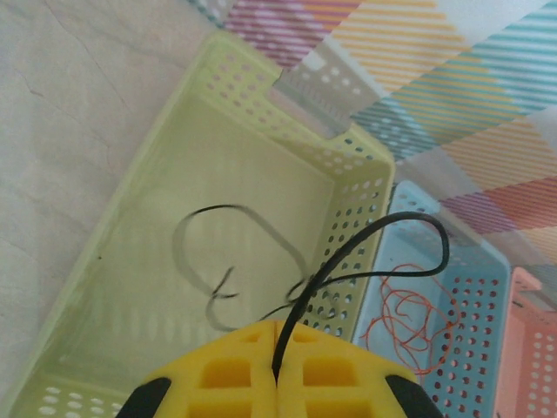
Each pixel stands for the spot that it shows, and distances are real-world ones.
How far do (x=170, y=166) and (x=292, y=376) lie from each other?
0.887 feet

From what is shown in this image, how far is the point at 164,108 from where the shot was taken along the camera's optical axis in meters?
0.233

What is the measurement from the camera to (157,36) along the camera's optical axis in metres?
0.321

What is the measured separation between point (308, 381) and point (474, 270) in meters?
0.436

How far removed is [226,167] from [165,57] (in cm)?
11.9

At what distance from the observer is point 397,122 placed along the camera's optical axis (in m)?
0.380

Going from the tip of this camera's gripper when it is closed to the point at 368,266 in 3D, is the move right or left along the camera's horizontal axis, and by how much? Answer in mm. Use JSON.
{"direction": "right", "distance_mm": 82}

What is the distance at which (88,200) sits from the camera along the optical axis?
0.274m

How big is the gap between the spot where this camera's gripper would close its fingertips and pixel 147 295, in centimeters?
22.0

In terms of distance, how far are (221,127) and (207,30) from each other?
0.106 metres

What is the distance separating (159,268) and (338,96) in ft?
0.869

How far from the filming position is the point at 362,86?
36.0cm

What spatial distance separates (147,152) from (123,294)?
0.123 meters

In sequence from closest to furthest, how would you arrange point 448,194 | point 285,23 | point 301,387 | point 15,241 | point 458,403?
point 301,387
point 15,241
point 285,23
point 458,403
point 448,194

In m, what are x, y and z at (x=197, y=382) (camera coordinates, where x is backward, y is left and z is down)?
(-0.064, 0.014, 0.033)

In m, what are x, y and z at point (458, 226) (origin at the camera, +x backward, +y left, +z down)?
(-0.364, -0.198, 0.018)

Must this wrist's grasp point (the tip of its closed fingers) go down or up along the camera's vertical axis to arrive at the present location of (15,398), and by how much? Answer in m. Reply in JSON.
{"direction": "down", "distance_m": 0.060}

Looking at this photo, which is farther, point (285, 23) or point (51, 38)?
point (285, 23)

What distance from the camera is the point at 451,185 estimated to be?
0.428m

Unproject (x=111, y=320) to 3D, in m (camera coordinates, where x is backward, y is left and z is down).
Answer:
(-0.267, 0.127, 0.087)

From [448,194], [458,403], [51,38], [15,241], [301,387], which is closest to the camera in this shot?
[301,387]

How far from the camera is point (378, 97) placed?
1.194 feet

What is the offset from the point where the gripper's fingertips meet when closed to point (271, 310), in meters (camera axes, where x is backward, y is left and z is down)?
(-0.241, 0.003, 0.063)

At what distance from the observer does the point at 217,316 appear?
12.11 inches

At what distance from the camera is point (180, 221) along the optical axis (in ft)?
0.999

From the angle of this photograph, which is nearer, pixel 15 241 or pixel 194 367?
pixel 194 367
